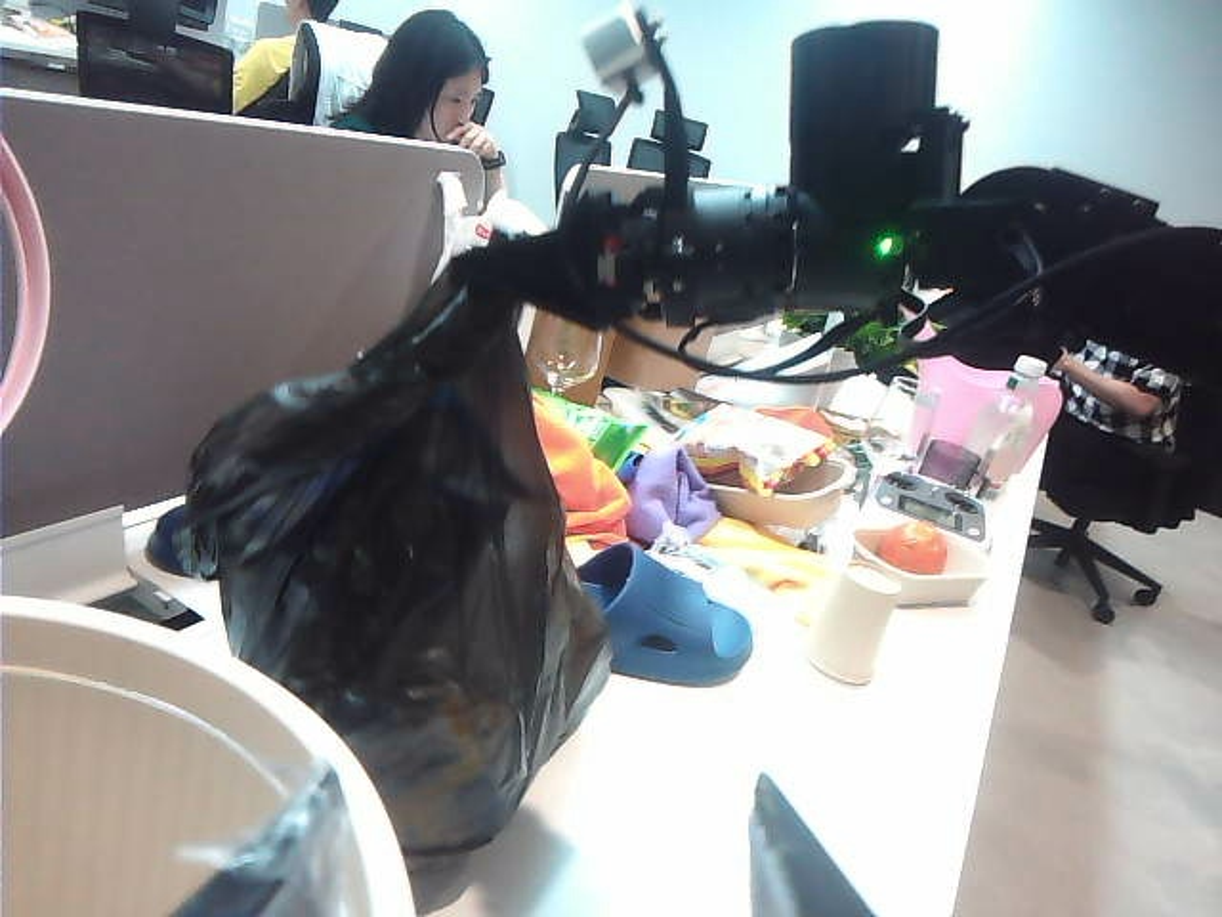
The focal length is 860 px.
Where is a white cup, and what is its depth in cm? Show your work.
Location: (850, 621)
Edges: (831, 679), (870, 568)
Apparent size = sqrt((870 - 831)**2 + (679 - 568)**2) = 118 px
Real size ~ 11.2 cm
Depth = focal length * real size / apparent size = 860 * 11.2 / 118 = 81.6 cm
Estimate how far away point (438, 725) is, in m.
0.42
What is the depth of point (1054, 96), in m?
4.16
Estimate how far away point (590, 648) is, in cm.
51.9
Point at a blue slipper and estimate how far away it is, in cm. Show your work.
Location: (669, 614)
Edges: (626, 675), (687, 576)
Apparent size = sqrt((687 - 626)**2 + (675 - 576)**2) = 116 px
Real size ~ 10.4 cm
Depth = focal length * real size / apparent size = 860 * 10.4 / 116 = 77.1 cm
